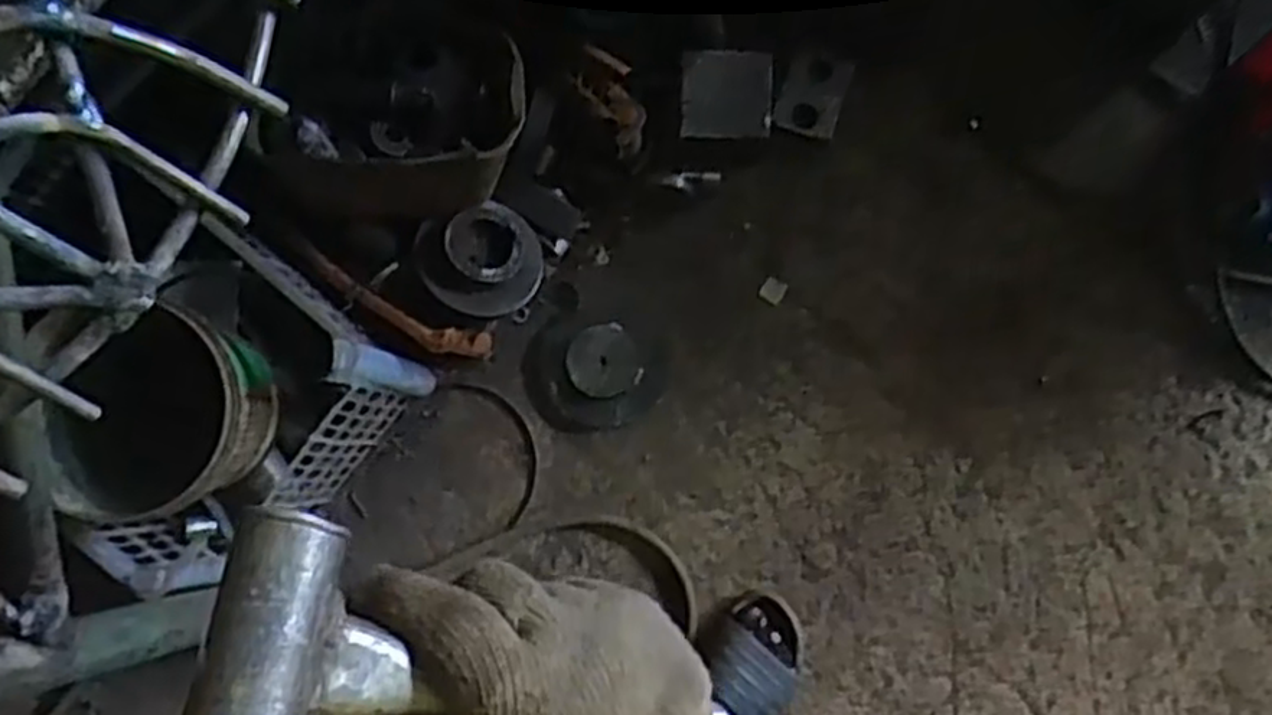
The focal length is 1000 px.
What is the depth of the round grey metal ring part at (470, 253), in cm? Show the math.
Endpoints: (412, 261), (544, 262)
Actual span ≈ 14.3 cm
Apparent span = √((544 − 412)² + (262 − 261)²) = 132 px
Distance = focal length × actual span ÷ apparent span = 1000 × 14.3 ÷ 132 = 108.3 cm
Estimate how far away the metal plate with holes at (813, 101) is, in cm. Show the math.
Endpoints: (827, 54), (800, 135)
Actual span ≈ 9.9 cm
Apparent span = √((827 − 800)² + (135 − 54)²) = 85 px
Distance = focal length × actual span ÷ apparent span = 1000 × 9.9 ÷ 85 = 116.5 cm
